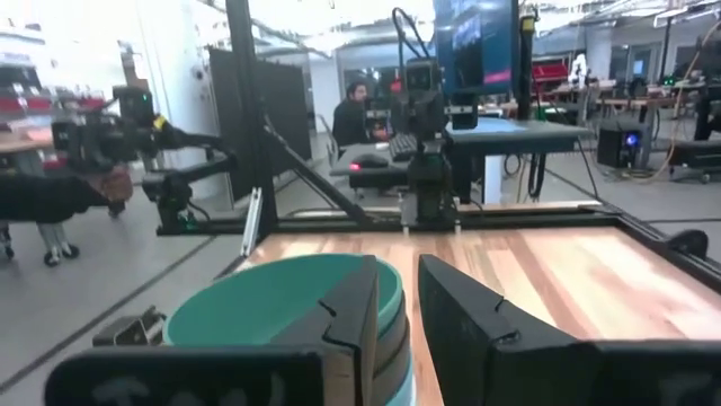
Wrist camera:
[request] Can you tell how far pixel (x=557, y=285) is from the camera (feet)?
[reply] 1.7 ft
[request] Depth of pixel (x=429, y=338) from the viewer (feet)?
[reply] 0.3 ft
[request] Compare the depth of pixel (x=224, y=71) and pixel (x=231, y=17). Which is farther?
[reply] Pixel (x=224, y=71)
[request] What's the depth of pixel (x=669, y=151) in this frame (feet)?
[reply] 12.6 ft
